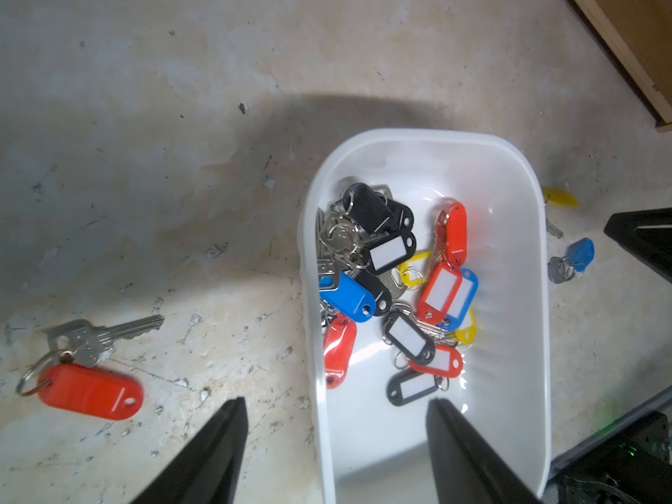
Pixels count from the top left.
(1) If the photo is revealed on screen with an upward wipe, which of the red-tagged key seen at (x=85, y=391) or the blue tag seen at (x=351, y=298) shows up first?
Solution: the red-tagged key
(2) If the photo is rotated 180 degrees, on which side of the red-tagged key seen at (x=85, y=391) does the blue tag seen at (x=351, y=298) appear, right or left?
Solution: left
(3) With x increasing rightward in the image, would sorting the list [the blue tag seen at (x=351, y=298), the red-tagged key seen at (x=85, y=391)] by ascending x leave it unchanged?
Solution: no
